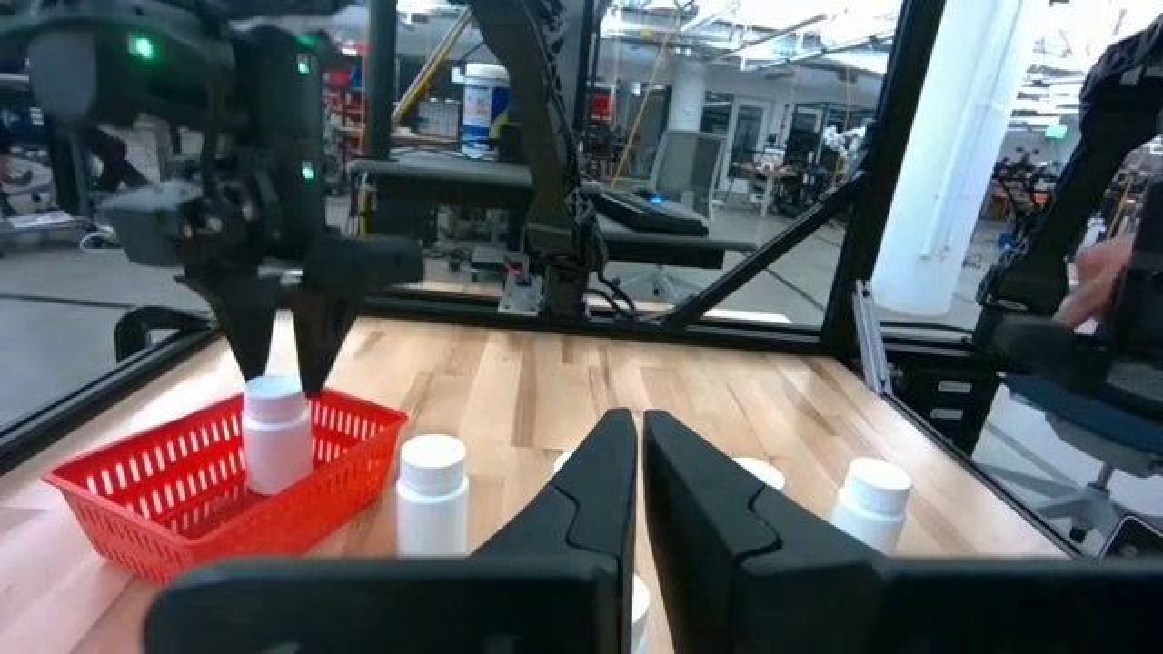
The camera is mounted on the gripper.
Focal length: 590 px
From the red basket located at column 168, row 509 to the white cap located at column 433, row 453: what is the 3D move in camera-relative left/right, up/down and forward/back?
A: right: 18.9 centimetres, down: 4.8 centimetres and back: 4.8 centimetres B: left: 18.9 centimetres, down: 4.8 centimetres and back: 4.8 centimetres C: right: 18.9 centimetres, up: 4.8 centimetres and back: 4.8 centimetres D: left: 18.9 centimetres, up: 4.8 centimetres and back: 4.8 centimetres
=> C
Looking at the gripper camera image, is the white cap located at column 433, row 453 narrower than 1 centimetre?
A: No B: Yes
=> A
